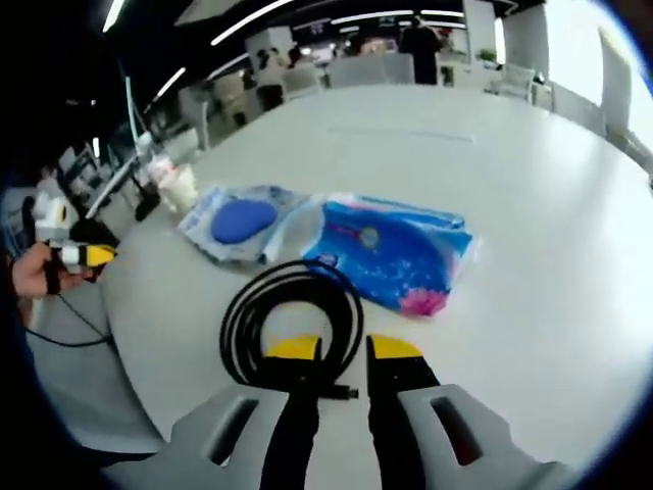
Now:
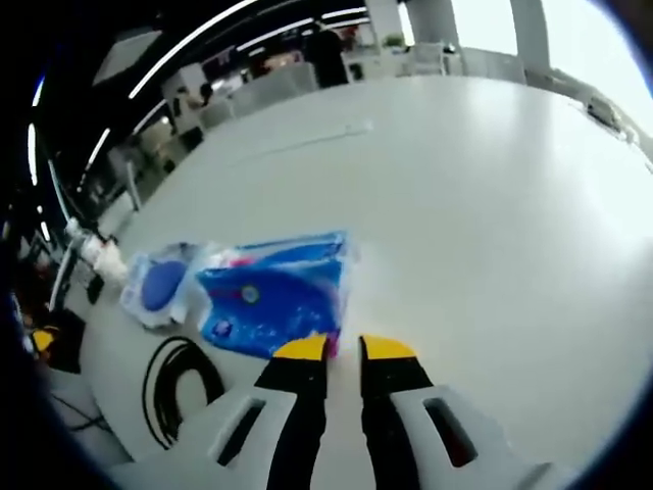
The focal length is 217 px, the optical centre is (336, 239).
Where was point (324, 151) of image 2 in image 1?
[425, 144]
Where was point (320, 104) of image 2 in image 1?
[417, 98]
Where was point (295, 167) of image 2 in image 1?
[396, 150]
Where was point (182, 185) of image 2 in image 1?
[266, 134]
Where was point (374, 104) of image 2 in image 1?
[470, 115]
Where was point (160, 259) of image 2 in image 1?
[242, 196]
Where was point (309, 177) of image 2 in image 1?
[411, 163]
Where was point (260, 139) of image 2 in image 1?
[356, 114]
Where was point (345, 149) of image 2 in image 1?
[444, 149]
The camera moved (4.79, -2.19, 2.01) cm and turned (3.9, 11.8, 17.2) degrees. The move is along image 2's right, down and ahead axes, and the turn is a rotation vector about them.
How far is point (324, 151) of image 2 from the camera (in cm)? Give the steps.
Same point in image 1: (425, 144)
Lens distortion: too large to triangulate
Estimated depth ≈ 31.8 cm
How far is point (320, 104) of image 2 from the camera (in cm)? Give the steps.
Same point in image 1: (417, 98)
Lens distortion: too large to triangulate
Estimated depth ≈ 55.9 cm
